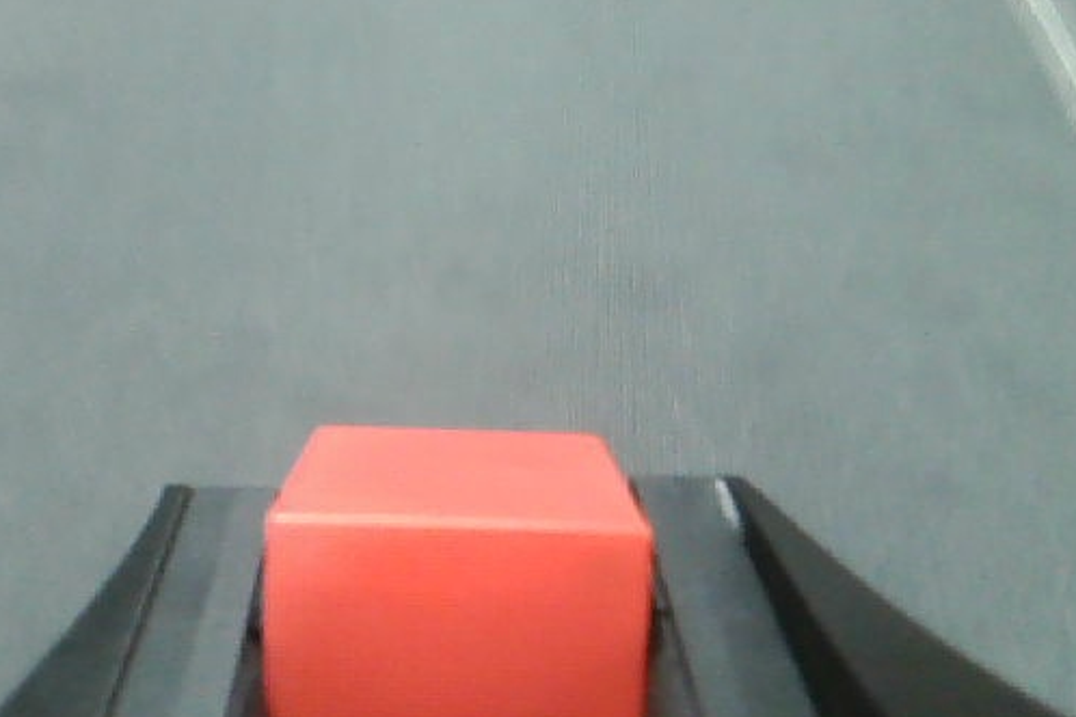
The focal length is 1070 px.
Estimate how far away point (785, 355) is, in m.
0.43
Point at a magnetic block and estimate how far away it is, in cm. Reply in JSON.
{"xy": [456, 577], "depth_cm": 9.2}
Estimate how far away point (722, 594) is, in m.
0.09
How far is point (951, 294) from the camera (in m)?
0.46
